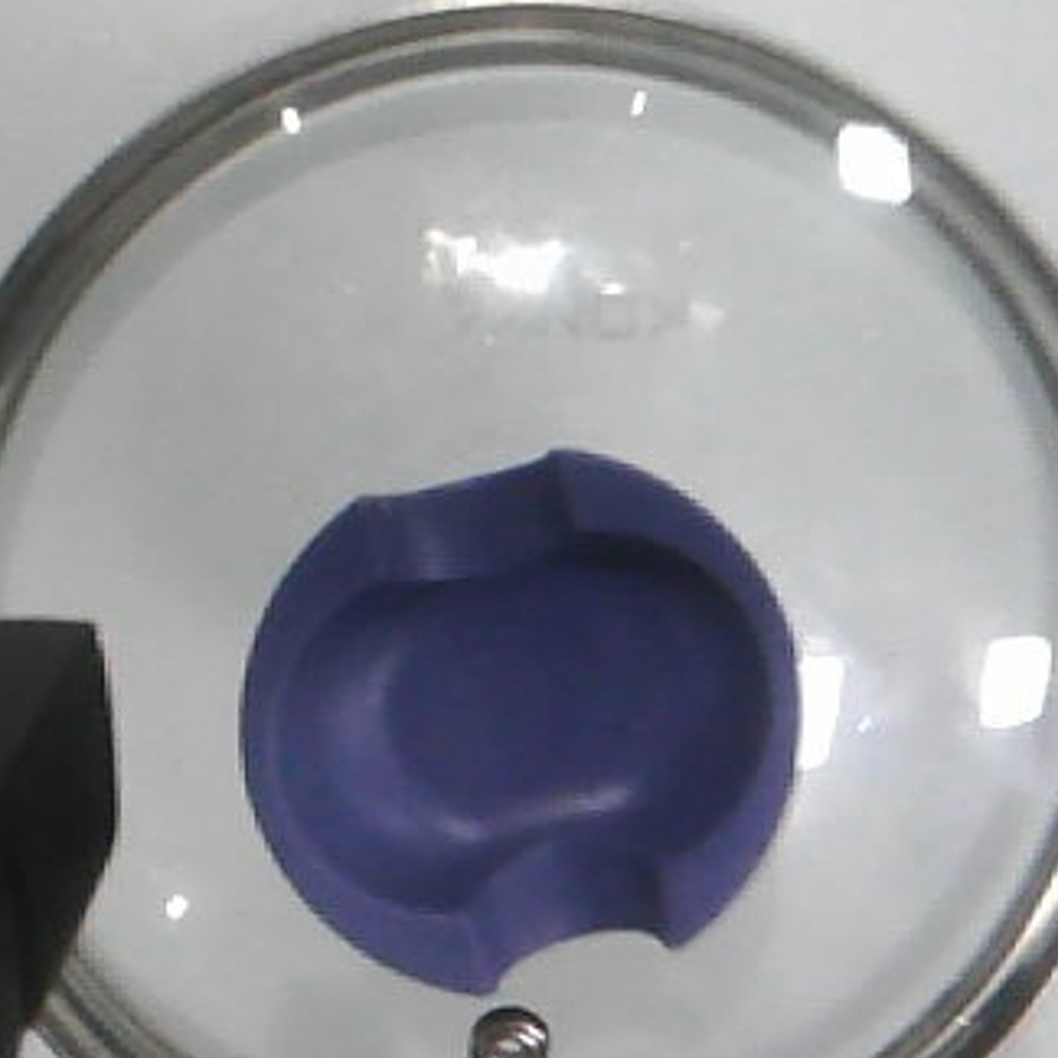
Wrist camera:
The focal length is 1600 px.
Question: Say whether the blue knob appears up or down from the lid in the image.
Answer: down

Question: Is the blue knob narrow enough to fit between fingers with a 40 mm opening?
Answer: no

